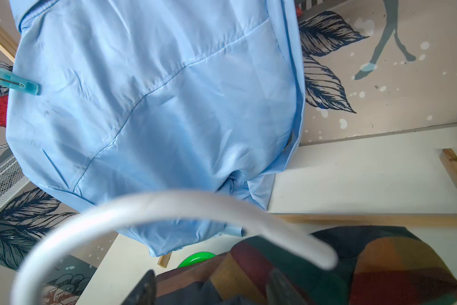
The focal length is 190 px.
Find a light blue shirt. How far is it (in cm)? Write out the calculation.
Position in the image: (168, 103)
Edge pixels: (8, 105), (303, 105)
Apparent span = 303 - 8 = 295 px
Real span ≈ 39.2 cm
Depth = focal length × real span / apparent span = 190 × 39.2 / 295 = 25.2 cm
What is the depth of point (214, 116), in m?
0.318
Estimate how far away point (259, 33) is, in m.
0.253
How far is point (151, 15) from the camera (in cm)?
21.7
